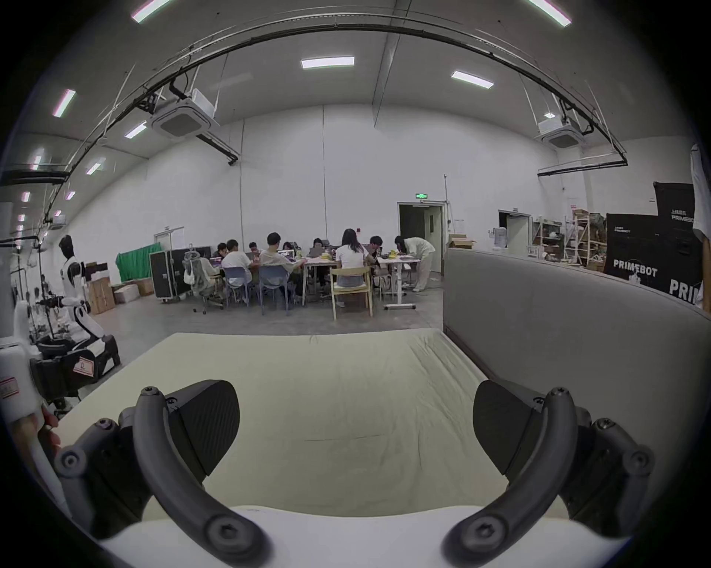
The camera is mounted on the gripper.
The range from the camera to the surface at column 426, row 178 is five hundred fifty-nine centimetres.
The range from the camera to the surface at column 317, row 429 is fifty-seven centimetres.
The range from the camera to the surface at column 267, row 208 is five hundred fifty-one centimetres.
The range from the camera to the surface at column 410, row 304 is three hundred twenty centimetres.
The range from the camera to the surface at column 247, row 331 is two hundred fifty-six centimetres.
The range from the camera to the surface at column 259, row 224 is five hundred fifty-nine centimetres.
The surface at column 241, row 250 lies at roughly five hundred seventy centimetres from the camera.
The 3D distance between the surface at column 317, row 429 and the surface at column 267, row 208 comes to six hundred thirteen centimetres.
